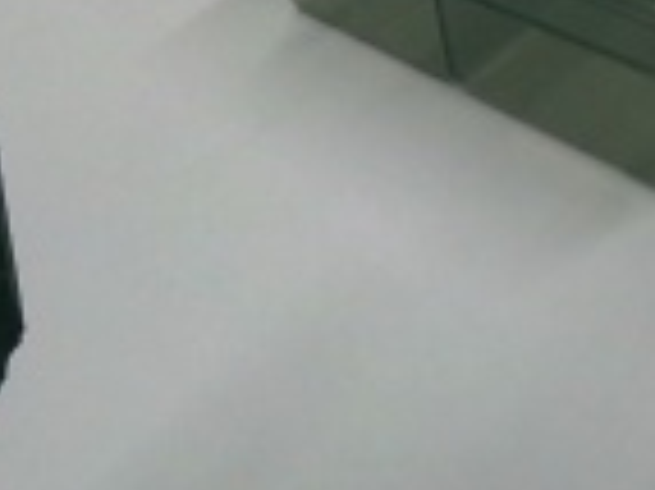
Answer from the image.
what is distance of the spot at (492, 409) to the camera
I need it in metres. 0.172 m
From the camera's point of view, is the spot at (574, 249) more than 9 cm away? yes
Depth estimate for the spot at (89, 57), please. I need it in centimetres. 27.8 cm
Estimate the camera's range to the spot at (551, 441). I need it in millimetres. 165 mm
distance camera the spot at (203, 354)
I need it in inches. 7.7 in
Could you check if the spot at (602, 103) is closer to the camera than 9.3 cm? no
